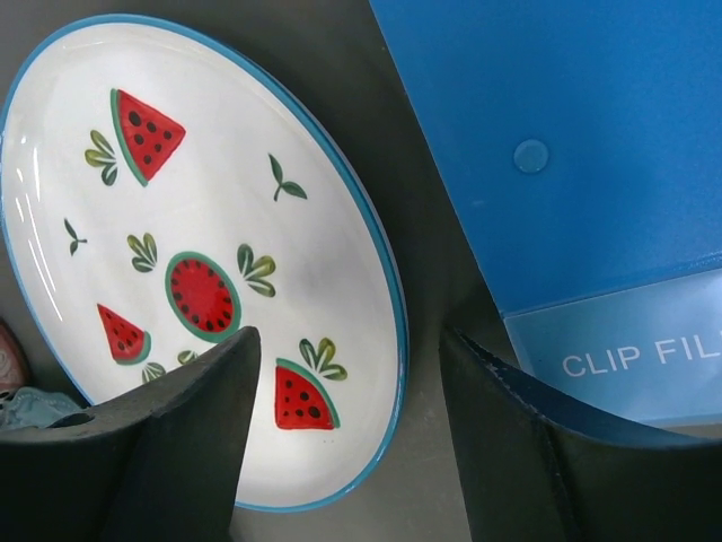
The distance separating the white plate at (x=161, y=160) from the fingertips is 9.8 cm.
